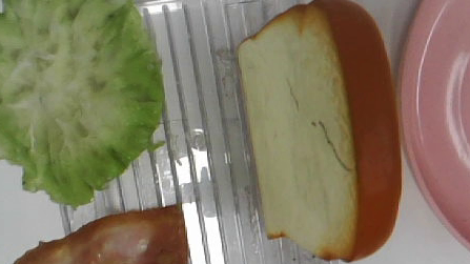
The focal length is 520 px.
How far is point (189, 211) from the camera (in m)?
0.307
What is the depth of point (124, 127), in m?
0.290
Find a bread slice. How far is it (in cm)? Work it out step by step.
Position in the image: (317, 80)
Edges: (304, 4), (345, 259)
Apparent span = sqrt((345 - 304)**2 + (259 - 4)**2) = 258 px
Physical span ~ 9.5 cm
Depth = focal length * physical span / apparent span = 520 * 9.5 / 258 = 19.1 cm
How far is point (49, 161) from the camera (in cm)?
23.9
